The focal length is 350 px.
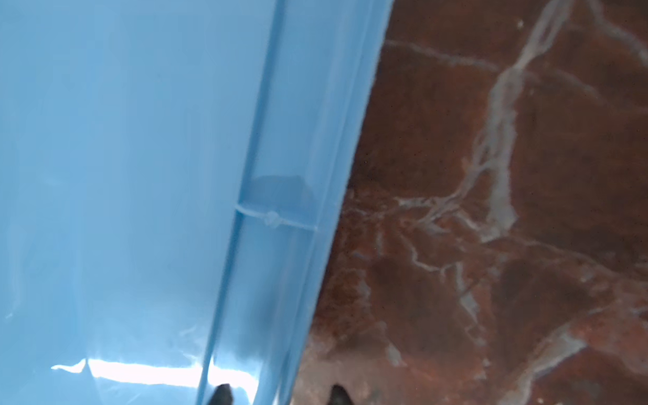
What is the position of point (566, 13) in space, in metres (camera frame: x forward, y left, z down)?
(0.095, -0.058, -0.043)

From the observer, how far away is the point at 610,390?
0.118 metres

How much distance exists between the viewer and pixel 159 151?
0.289ft

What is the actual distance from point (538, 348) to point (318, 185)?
0.079 meters

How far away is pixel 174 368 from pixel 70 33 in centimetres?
9.1

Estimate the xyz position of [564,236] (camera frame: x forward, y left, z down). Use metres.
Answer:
(0.107, -0.064, 0.009)

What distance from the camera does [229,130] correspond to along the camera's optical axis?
8.9 centimetres

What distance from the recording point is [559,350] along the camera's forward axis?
0.114 m

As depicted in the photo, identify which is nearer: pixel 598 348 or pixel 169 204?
pixel 169 204

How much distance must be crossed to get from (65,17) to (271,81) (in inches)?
2.12

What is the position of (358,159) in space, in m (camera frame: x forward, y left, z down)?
(0.099, -0.008, -0.011)

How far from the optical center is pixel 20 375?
9.8 cm

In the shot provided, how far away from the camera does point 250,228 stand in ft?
0.312

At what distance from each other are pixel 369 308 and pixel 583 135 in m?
0.070

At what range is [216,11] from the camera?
8.3cm

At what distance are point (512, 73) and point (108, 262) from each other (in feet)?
0.386

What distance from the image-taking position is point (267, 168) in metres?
0.092

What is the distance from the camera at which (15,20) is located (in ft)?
0.259

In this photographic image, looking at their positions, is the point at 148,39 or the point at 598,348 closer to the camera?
the point at 148,39

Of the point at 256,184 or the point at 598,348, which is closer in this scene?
the point at 256,184

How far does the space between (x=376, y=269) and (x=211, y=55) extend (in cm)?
7.1
